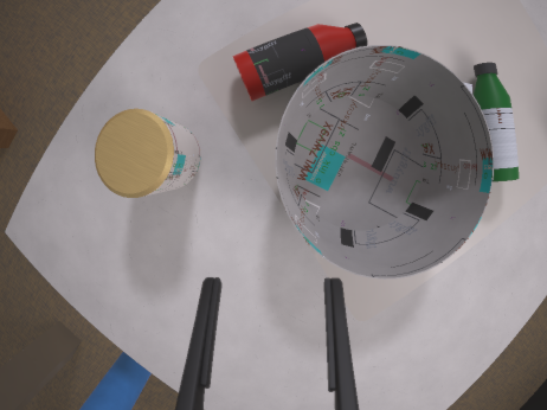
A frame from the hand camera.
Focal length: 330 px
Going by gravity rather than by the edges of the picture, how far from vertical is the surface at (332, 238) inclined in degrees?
15
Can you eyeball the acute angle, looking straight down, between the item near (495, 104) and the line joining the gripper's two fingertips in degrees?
83
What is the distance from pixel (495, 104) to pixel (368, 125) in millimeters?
154
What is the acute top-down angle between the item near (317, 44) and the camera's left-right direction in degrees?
24
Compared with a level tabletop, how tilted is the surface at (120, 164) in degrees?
0
